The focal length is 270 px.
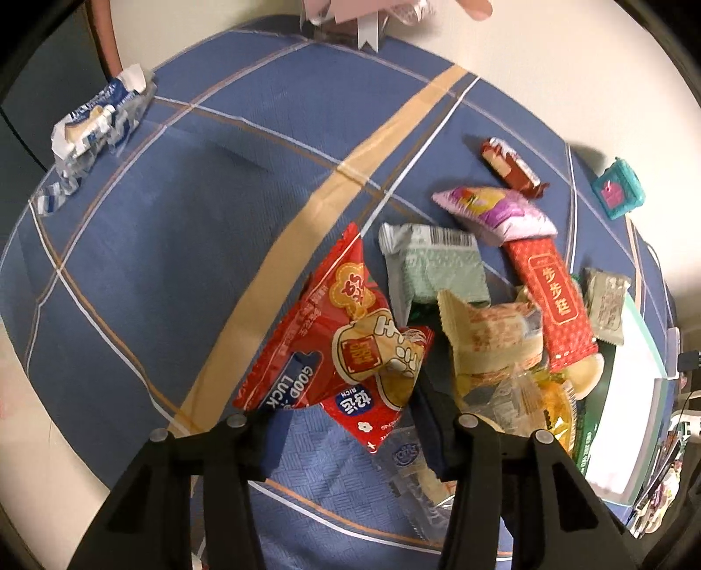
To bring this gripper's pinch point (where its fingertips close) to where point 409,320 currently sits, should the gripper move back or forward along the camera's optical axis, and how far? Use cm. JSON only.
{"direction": "forward", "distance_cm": 3.0}

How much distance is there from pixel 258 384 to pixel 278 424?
0.015m

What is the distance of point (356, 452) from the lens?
0.482 feet

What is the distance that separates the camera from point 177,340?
14.6 centimetres

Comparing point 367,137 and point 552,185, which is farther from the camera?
point 552,185

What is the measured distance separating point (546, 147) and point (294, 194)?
37.7 cm

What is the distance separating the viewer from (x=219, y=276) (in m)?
0.161

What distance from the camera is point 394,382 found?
9.6 cm

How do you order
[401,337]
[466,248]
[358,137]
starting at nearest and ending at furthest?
[401,337] → [466,248] → [358,137]

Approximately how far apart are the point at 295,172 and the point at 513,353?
19.6 cm

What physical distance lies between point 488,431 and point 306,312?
7.2cm

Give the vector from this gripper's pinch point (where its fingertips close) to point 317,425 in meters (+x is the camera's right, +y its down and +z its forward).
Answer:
(-0.019, 0.039, 0.018)

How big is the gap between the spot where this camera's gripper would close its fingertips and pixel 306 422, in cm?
4.8

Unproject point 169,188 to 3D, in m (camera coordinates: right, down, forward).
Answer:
(-0.147, -0.092, 0.171)

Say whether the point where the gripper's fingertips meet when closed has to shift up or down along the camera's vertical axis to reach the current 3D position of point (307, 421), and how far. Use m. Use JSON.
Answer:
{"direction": "down", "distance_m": 0.037}

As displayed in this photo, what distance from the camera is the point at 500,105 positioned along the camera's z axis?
28.1 centimetres

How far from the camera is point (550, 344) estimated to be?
0.516 feet

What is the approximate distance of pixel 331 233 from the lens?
18.0 cm

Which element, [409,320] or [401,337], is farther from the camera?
[409,320]

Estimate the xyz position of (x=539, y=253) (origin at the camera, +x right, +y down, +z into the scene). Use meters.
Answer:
(0.162, -0.041, 0.185)

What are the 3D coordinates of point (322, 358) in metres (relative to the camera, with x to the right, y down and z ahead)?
(-0.009, 0.018, 0.085)

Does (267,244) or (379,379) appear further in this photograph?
(267,244)

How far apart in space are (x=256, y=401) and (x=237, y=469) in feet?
0.098

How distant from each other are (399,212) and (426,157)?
77mm

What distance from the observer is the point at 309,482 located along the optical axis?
137 millimetres

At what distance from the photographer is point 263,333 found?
157 mm

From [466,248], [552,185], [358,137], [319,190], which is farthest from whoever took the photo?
[552,185]
